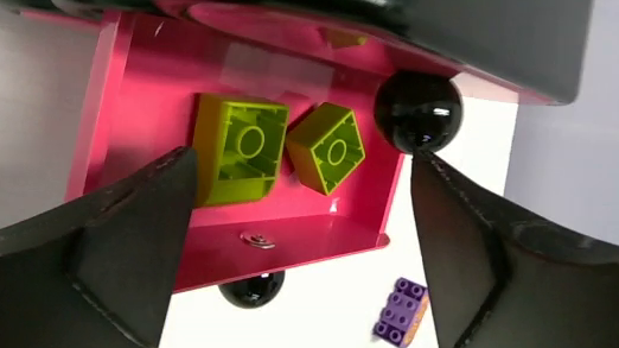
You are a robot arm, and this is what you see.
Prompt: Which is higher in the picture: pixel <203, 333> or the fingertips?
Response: In the picture, the fingertips appear higher than pixel <203, 333>.

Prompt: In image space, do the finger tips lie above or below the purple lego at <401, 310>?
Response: In the image, the finger tips are above the purple lego at <401, 310>.

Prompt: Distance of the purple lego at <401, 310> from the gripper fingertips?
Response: Distance from the fingertips to the purple lego at <401, 310>: 368 millimeters.

